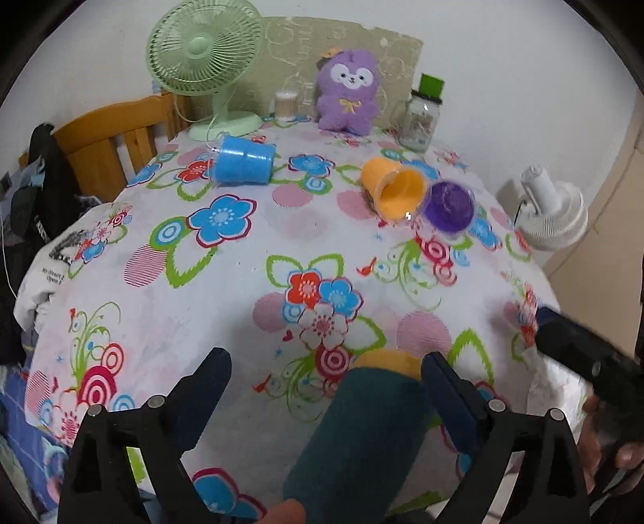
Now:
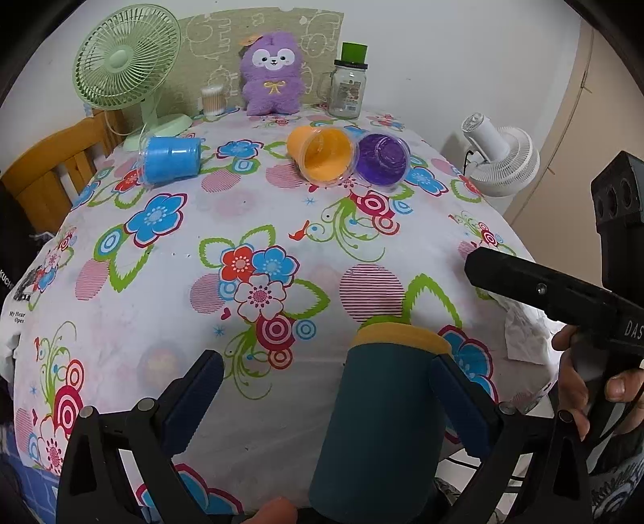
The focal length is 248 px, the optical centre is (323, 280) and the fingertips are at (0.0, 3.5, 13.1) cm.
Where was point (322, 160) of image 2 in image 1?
[393, 195]
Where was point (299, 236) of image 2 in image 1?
[365, 271]
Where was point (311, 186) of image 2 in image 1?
[381, 222]
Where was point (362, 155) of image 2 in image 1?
[432, 198]
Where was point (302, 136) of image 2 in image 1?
[380, 171]
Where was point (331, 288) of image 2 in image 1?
[389, 329]
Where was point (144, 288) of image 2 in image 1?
[203, 292]
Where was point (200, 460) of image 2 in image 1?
[240, 470]
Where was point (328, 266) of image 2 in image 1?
[389, 307]
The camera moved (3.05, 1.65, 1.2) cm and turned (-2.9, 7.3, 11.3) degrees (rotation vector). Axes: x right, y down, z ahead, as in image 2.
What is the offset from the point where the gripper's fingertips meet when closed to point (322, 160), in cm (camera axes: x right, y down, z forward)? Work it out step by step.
Match in image 1: (393, 195)
Lens distortion: too large to triangulate
Depth ≈ 30.8 cm
Right of the camera ≈ -0.2 cm
Down from the camera ≈ -16.3 cm
From the fingertips = (right, down, depth) − fingertips = (-0.2, -16.3, 30.8) − (0.0, 3.5, 13.1) = (-0.2, -19.8, 17.7) cm
Is that point where the fingertips would close? no
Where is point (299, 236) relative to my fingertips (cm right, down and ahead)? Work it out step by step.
Match in image 1: (365, 271)
Lens distortion: small
Corrected for the turn = (365, 271) rotated by (2.9, -7.3, -11.3) degrees = (330, 254)
Disparity in x = 330 − 299 = 31 px
Pixels from centre = 330 − 323 = 7 px
Depth = (focal length × move right − pixels from centre × move ahead) / disparity = (248 × 3.05 − 7 × 1.2) / 31 = (756.4 − 8.4) / 31 = 748 / 31 = 24.1 cm
Right of the camera = (x − centre x) × depth / focal length = (299 − 323) × 24.1 / 248 = -2.3 cm
Down from the camera = (y − centre y) × depth / focal length = (236 − 280) × 24.1 / 248 = -4.3 cm
From the fingertips = (right, down, depth) − fingertips = (-2.3, -4.3, 24.1) − (0.0, 3.5, 13.1) = (-2.3, -7.8, 11.0) cm
Is that point where the fingertips would close? no
